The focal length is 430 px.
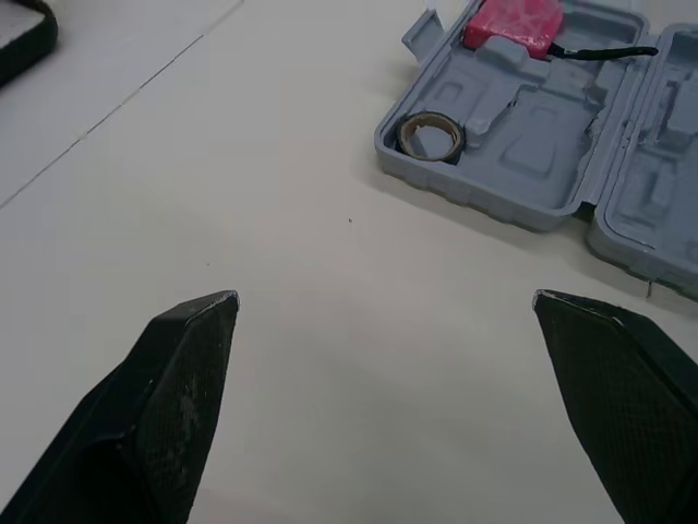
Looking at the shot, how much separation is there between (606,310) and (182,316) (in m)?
0.078

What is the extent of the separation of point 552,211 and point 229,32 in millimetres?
293

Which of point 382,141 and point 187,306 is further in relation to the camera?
point 382,141

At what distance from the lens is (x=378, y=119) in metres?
0.287

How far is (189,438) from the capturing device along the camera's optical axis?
69 mm

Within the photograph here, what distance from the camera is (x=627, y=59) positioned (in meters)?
0.272

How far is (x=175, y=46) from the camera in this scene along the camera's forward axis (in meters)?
0.344

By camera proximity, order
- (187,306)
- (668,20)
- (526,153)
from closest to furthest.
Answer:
(187,306) → (526,153) → (668,20)

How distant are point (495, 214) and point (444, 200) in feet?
0.101

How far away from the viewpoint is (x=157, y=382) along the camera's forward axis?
0.199 feet

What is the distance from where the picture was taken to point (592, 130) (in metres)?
0.244

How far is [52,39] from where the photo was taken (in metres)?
0.342

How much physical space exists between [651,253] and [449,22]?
0.242 m

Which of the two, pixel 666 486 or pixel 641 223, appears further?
pixel 641 223

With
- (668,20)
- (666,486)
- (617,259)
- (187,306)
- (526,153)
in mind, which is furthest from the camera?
(668,20)

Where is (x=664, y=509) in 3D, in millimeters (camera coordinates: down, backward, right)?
(36, -62, 45)

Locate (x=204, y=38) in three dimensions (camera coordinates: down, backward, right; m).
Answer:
(-0.183, -0.347, -0.122)

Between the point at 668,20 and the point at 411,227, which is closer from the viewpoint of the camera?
the point at 411,227

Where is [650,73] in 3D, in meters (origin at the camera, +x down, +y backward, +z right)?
(-0.116, -0.262, 0.185)

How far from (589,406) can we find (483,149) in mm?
207

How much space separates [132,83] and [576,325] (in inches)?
13.99

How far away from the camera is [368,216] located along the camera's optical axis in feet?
0.813

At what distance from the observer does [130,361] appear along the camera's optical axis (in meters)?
0.065
